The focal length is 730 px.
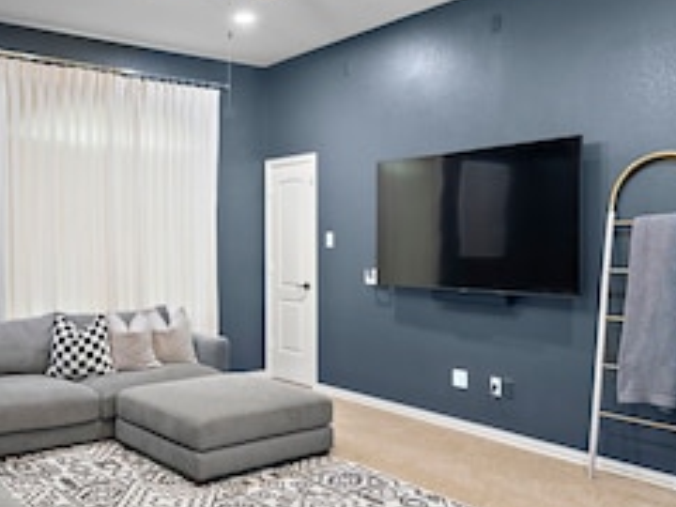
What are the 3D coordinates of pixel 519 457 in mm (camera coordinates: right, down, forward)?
(1024, 1196, 4476)

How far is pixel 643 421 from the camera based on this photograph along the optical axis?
4092 mm

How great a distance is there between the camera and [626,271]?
13.9 ft

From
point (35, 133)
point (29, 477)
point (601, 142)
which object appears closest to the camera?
point (29, 477)

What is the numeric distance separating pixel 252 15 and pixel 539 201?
238 cm

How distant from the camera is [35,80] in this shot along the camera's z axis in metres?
5.14

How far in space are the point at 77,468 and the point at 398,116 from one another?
3318 millimetres

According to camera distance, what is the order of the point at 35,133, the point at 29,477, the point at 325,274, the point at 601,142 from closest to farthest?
the point at 29,477, the point at 601,142, the point at 35,133, the point at 325,274

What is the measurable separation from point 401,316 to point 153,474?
2.38 metres

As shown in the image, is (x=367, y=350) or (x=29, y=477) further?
(x=367, y=350)

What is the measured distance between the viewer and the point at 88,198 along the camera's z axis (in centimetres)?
541

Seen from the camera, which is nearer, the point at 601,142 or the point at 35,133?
the point at 601,142

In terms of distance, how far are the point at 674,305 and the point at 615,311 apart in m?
0.42

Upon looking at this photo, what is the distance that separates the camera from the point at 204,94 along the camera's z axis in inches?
241

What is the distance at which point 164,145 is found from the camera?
5.86 metres

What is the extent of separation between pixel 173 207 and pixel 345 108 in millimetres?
1619

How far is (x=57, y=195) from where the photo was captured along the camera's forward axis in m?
5.26

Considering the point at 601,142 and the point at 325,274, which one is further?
the point at 325,274

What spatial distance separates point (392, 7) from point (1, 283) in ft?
11.1

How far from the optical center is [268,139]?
6700mm

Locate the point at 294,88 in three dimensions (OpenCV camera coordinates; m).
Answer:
(-0.43, -1.46, 6.43)

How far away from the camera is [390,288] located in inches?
221

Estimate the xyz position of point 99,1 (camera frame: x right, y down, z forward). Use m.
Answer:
(-1.62, -1.70, 4.71)
